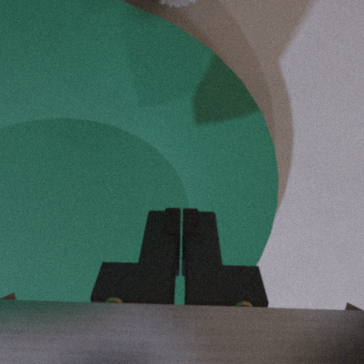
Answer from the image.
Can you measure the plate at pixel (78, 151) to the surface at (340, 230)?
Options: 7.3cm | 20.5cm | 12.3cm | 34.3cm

20.5cm

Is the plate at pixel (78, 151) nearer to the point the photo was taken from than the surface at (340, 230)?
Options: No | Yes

Yes

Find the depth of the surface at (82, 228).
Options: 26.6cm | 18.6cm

18.6cm

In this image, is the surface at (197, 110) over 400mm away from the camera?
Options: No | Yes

No

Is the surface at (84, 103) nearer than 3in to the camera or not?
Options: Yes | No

No

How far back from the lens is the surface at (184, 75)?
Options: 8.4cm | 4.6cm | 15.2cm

15.2cm

